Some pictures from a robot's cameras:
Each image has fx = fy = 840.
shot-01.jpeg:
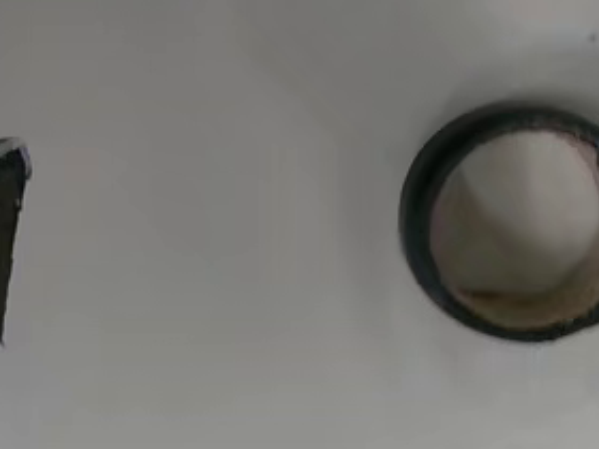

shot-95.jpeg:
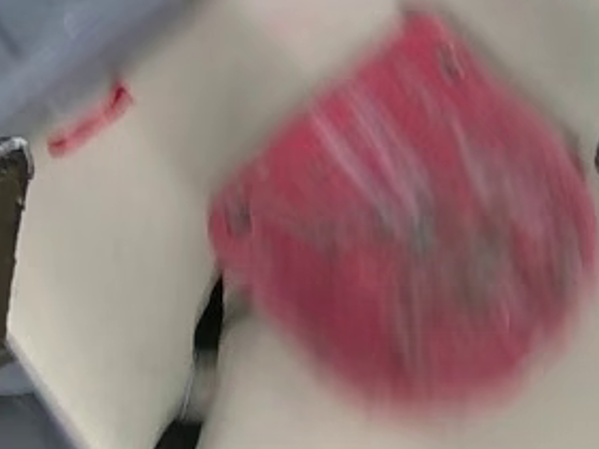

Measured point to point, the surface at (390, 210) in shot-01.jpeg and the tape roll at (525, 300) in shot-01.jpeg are 3 centimeters apart.
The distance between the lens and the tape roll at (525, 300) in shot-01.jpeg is 16 centimeters.
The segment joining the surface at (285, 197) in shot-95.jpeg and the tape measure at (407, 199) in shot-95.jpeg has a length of 2 centimeters.
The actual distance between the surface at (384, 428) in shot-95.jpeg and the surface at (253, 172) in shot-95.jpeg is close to 5 centimeters.
